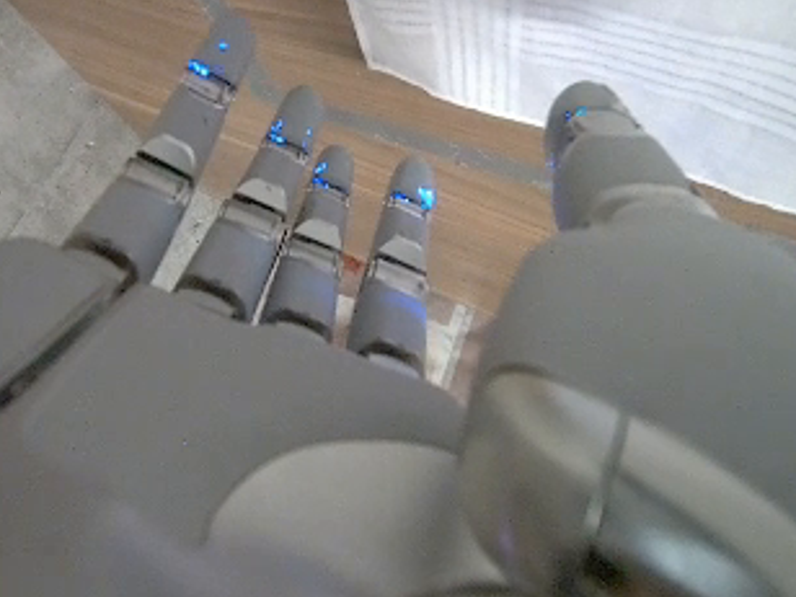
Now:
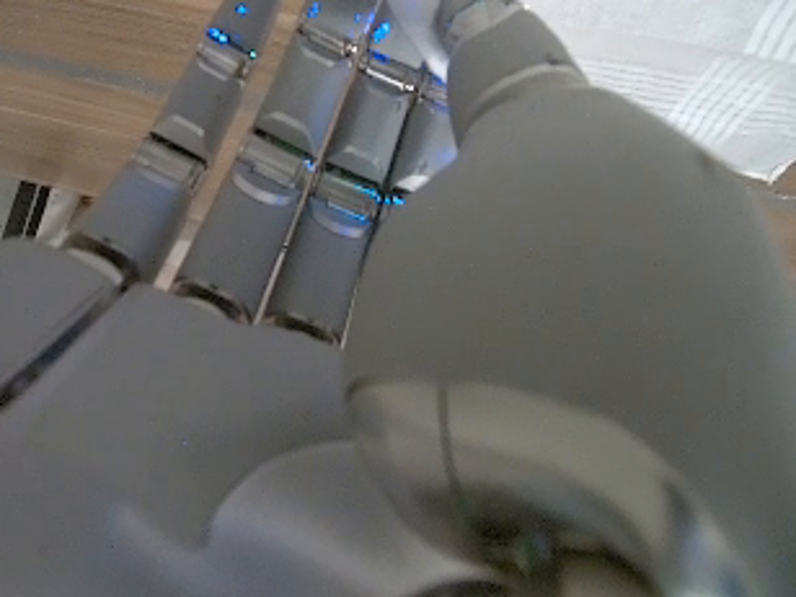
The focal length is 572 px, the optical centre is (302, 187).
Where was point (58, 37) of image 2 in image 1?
[357, 80]
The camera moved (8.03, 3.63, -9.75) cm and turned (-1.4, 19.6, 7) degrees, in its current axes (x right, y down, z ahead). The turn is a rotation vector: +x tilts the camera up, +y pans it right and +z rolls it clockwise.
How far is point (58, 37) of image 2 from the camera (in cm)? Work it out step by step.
Match in image 1: (357, 80)
Lens distortion: small, but non-square pixels can throw off triangulation
Depth ≈ 35.2 cm
